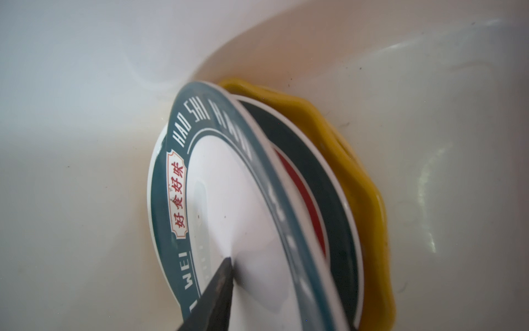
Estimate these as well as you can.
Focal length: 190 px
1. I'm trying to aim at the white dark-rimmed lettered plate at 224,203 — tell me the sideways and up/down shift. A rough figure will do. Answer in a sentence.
Before approaching the white dark-rimmed lettered plate at 224,203, the arm must first move 2 cm to the left and 2 cm up.
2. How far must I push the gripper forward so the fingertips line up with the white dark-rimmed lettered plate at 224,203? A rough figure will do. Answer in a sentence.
The axial distance from the jaws to the white dark-rimmed lettered plate at 224,203 is 2 cm.
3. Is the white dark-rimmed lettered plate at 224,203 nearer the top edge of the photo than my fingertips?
Yes.
